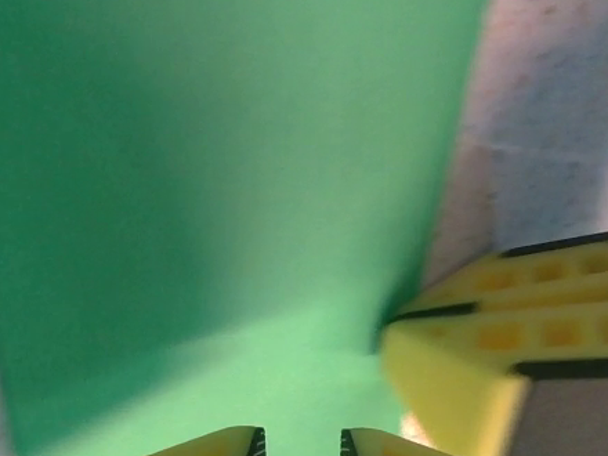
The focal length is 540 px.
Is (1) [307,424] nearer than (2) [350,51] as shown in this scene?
No

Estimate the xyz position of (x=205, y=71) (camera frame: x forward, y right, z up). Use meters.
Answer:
(0.088, -0.016, 0.025)

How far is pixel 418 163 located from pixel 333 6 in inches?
1.63

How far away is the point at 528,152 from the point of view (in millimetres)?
148

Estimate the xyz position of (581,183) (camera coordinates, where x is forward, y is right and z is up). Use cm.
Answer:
(17.1, 8.7, 1.4)

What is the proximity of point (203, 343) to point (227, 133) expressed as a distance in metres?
0.041

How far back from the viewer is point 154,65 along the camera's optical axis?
83mm

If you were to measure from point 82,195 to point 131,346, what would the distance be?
3.0 centimetres

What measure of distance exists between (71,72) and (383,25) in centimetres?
5.9

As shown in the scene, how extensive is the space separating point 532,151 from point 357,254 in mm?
64

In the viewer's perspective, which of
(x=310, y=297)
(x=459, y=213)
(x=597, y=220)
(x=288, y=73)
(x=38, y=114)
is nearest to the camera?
(x=38, y=114)

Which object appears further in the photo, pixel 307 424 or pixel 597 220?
pixel 597 220

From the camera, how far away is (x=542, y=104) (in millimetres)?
145

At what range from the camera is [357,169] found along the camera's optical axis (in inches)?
4.48

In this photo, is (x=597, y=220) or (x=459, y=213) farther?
(x=597, y=220)

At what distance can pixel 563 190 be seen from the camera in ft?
0.543

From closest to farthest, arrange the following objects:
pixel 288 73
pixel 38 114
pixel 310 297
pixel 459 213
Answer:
pixel 38 114
pixel 288 73
pixel 310 297
pixel 459 213

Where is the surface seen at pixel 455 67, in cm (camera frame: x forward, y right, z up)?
(12.1, 3.3, 3.6)

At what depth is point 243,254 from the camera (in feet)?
0.340

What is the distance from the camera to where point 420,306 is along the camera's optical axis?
132mm

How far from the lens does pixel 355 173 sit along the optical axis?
11.4 centimetres

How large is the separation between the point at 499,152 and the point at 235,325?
0.082 meters

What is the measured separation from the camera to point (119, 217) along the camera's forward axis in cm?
8.7
